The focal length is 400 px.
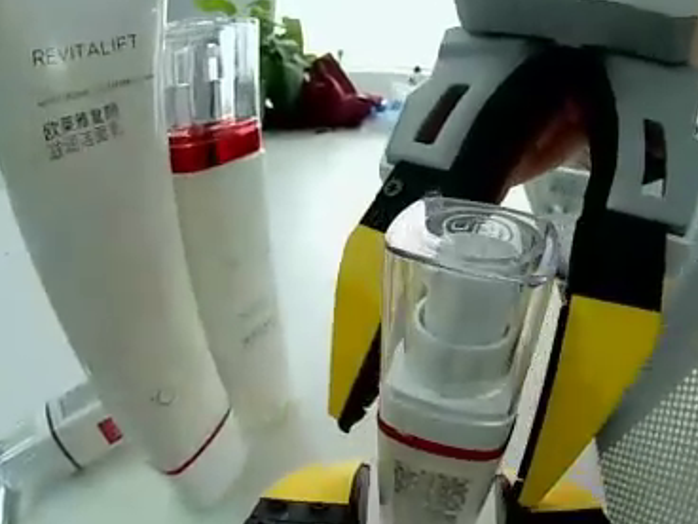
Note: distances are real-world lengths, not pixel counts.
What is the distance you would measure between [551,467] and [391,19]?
2.407 meters

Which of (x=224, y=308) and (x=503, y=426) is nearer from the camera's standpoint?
(x=503, y=426)

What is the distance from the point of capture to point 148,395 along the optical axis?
0.104 m

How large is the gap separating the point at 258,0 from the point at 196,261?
978 mm

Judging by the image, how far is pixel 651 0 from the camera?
0.224ft

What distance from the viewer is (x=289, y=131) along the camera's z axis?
0.899 meters

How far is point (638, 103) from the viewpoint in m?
0.083

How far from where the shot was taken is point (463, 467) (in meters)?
0.068

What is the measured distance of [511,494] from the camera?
82mm

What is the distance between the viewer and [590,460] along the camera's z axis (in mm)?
140

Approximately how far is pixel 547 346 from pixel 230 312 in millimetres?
181

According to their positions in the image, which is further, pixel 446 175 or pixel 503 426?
pixel 446 175

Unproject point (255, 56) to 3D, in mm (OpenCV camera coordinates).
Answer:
(-36, -72, 127)

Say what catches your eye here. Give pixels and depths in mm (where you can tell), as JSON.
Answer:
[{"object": "pump bottle", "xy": [444, 388], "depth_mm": 66}, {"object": "small tube", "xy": [78, 435]}, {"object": "tall white tube", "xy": [107, 198], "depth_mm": 86}, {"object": "red-banded bottle", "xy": [224, 217], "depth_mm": 127}]

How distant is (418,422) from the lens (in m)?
0.068

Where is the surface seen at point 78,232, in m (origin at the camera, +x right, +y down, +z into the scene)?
(-0.065, -0.008, 0.080)

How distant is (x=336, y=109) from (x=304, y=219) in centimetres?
59.4

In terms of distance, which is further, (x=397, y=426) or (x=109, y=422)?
(x=109, y=422)
